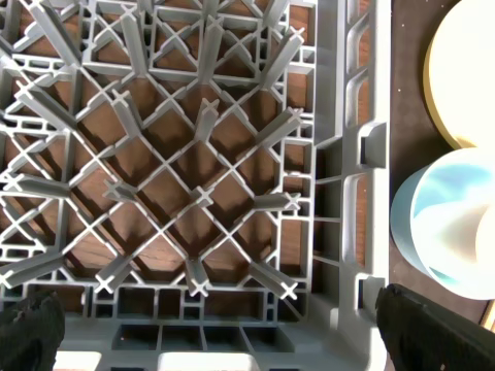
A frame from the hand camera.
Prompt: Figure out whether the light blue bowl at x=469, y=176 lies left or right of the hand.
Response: right

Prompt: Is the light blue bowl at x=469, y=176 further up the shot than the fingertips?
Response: yes

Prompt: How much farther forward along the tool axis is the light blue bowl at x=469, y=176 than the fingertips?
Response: 19.4 centimetres

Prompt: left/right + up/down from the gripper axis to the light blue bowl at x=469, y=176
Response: 22.1 centimetres right and 4.8 centimetres down

